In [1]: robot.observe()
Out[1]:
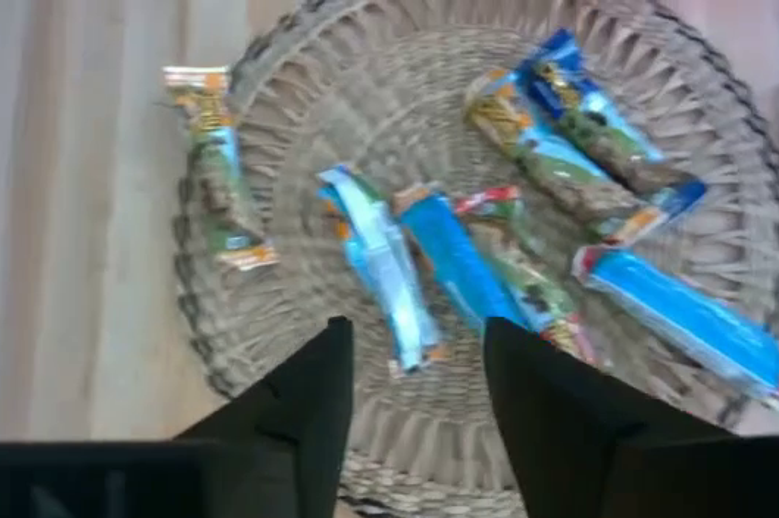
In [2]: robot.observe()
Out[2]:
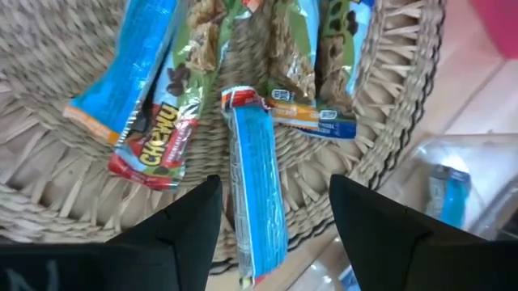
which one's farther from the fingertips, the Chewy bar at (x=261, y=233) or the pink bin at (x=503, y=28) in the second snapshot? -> the pink bin
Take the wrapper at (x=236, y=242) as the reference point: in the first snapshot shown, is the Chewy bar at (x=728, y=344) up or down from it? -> down
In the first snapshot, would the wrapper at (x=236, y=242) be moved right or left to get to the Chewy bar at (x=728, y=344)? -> right
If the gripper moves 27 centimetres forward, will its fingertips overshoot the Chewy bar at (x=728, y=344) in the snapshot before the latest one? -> yes
